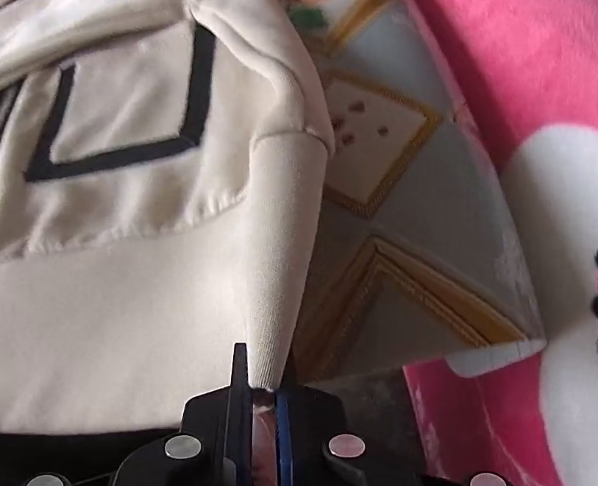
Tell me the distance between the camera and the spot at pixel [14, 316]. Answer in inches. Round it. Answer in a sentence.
I'd say 7 inches.
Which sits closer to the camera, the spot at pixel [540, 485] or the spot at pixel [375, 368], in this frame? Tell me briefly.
Looks like the spot at pixel [375, 368].
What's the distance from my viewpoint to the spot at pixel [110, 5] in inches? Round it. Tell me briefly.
Maybe 11 inches.
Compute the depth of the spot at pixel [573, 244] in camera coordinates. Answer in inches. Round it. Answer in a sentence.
It's 7 inches away.
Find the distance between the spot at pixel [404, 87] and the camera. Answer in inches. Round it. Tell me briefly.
About 8 inches from the camera.
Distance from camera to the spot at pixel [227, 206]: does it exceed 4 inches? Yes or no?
Yes
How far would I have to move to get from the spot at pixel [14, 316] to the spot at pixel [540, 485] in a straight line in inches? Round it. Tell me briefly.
Approximately 11 inches.
